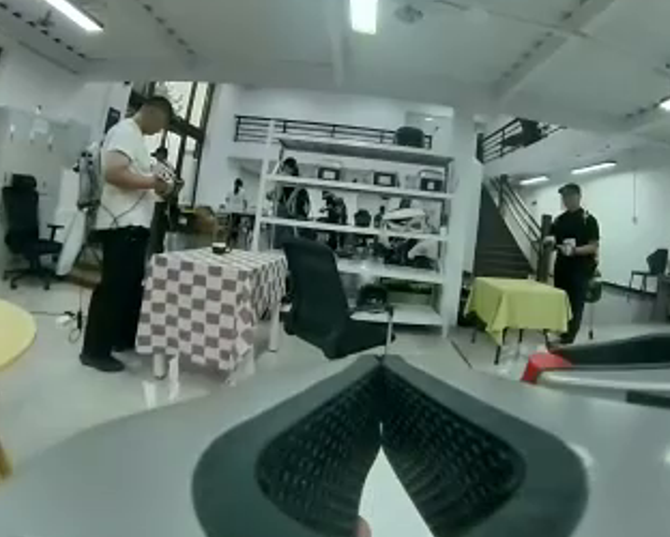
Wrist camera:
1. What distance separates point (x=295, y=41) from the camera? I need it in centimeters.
~292.1 cm
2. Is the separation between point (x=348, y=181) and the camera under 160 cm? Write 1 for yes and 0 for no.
0
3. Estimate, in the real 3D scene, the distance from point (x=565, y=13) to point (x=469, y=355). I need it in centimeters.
~303.9 cm
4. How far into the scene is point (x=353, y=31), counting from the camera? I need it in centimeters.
~256.1 cm
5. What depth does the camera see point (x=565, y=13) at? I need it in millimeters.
~1634 mm
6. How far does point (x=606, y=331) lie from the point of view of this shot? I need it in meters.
~3.286 m
